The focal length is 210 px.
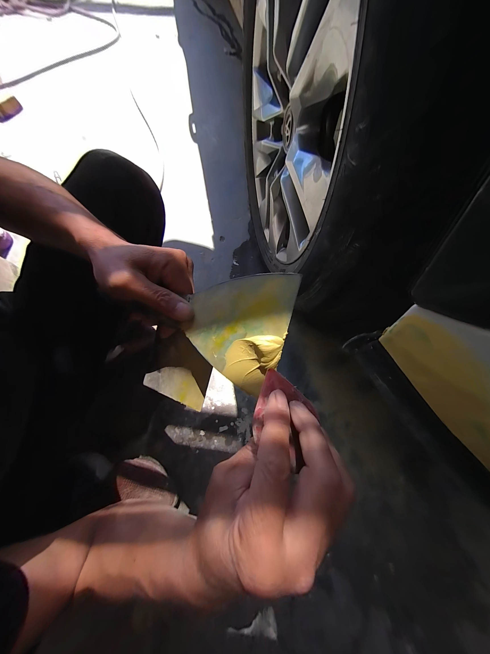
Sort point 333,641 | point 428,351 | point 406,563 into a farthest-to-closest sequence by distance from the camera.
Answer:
point 406,563 → point 333,641 → point 428,351

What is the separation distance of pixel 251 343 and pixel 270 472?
0.100 m

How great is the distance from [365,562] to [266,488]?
0.645m

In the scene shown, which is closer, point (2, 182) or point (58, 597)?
point (58, 597)

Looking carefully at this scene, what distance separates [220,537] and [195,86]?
180.7 centimetres

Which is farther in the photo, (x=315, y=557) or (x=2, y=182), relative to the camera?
(x=2, y=182)

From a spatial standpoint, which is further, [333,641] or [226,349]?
[333,641]

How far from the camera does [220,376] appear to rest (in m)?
0.595

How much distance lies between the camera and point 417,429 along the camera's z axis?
0.270 meters

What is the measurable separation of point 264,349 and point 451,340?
0.139 metres

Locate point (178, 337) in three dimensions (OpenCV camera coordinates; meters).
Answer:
(-0.077, 0.013, 0.240)

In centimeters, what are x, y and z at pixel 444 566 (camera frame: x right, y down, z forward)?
(46.6, 55.9, 48.1)

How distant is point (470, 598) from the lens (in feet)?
1.500

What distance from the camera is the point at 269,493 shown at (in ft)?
0.396

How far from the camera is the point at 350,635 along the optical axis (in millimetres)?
433

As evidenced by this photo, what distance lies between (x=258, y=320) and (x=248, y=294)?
0.088 ft

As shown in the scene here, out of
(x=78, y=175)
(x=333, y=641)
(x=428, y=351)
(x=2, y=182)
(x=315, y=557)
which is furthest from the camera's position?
(x=333, y=641)

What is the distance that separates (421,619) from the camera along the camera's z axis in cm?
45.1

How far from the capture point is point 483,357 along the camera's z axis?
135 millimetres

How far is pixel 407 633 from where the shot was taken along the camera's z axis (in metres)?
0.439

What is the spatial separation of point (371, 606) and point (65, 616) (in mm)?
671

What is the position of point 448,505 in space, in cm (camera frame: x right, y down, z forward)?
(47.9, 41.8, 48.4)

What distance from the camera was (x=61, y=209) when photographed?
0.223 m
